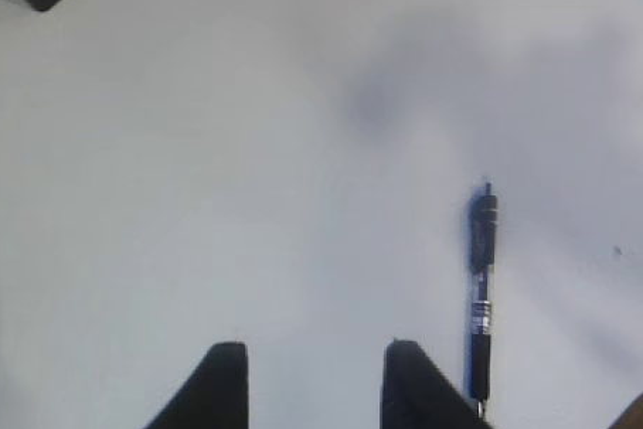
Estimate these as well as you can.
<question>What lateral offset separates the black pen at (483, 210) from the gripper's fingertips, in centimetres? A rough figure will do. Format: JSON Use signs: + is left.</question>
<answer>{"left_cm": -11}</answer>
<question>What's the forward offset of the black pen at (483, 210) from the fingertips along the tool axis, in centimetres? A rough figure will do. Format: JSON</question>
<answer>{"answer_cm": 30}</answer>
